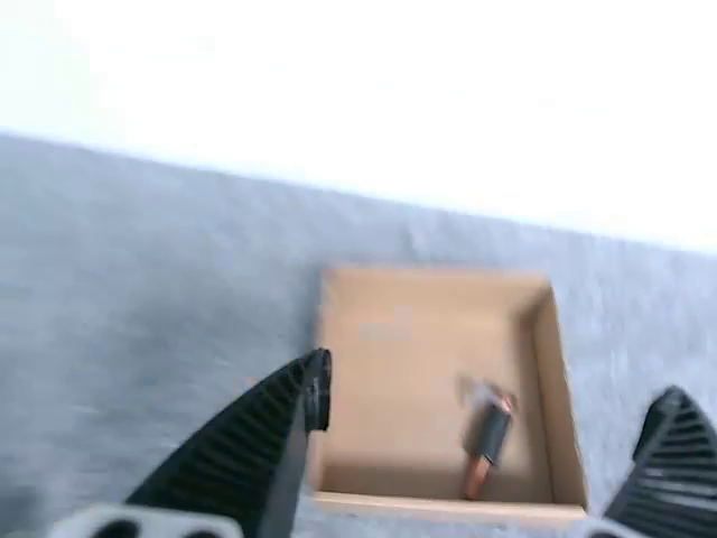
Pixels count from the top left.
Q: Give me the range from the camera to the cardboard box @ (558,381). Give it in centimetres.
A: Its depth is about 33.3 cm.
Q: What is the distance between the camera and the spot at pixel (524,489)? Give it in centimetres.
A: It's roughly 33.0 cm from the lens.
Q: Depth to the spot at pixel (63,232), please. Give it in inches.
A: The depth is 17.6 in.
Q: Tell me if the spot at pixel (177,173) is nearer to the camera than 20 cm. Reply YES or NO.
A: NO
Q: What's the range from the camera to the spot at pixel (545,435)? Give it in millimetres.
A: Estimated at 350 mm.
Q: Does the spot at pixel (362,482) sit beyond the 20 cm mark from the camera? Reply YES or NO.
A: YES
